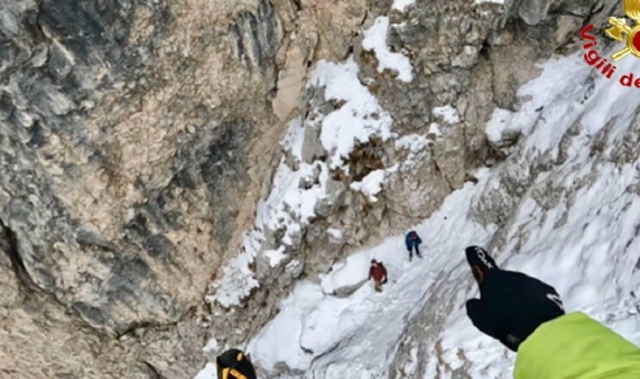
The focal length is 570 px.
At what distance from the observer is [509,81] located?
1435cm

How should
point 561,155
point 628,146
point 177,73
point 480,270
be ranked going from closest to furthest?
point 480,270, point 628,146, point 561,155, point 177,73

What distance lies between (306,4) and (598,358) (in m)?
14.1

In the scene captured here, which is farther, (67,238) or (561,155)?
(67,238)

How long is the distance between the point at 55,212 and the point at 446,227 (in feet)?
32.0

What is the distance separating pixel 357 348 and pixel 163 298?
619 cm

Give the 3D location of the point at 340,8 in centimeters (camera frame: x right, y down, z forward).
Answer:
(55, -476, 1485)

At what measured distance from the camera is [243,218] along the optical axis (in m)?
16.2

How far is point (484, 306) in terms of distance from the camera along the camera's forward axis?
3113 millimetres

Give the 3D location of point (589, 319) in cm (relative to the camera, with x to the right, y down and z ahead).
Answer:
(120, 58, 255)

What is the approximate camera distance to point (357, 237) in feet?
50.2

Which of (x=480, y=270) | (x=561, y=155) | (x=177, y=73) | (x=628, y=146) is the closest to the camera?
(x=480, y=270)

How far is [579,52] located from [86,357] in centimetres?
1551

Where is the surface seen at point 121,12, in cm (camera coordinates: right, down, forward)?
(-443, -396, 1263)

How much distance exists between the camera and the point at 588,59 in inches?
531

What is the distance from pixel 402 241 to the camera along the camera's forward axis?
15.0 metres

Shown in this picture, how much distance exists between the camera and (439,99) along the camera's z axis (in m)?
14.3

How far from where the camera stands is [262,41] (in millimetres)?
14684

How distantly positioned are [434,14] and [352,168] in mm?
4315

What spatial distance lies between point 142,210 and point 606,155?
10811mm

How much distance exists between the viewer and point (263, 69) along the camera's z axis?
15.0 metres

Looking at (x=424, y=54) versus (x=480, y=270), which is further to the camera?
(x=424, y=54)
